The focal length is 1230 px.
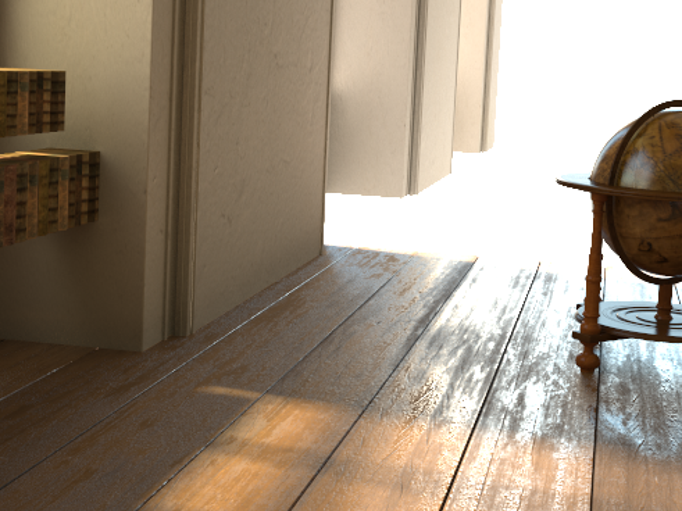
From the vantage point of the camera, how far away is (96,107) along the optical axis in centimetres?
635

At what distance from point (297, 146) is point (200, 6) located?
2383 millimetres

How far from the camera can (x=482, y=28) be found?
21.3 metres

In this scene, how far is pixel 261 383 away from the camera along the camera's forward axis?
5.96m

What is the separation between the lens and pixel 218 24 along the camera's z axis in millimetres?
6943

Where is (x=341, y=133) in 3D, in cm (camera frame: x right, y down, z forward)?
(0, -140, 1413)

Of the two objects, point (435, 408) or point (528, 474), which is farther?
point (435, 408)

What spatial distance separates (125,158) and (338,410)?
1790 mm

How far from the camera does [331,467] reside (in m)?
4.81

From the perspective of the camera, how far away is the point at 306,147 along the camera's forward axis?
30.0 ft

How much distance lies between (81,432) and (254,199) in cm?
306

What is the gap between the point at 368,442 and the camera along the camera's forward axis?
5130mm

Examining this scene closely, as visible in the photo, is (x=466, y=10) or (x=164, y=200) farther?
(x=466, y=10)

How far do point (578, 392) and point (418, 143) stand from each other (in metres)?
8.58

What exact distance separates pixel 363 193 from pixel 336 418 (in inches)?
348

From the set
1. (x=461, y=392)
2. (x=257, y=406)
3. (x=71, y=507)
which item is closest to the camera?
(x=71, y=507)

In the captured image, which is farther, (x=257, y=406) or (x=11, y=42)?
(x=11, y=42)

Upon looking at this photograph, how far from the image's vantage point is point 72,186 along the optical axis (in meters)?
6.09

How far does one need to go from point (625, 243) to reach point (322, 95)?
3.70 metres

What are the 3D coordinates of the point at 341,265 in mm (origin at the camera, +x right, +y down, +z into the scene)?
(3, 76, 9367)

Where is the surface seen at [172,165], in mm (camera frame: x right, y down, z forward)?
(-903, -485, 6684)

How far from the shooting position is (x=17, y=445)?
4.94 meters

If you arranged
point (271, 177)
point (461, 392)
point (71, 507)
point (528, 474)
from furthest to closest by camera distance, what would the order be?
point (271, 177), point (461, 392), point (528, 474), point (71, 507)
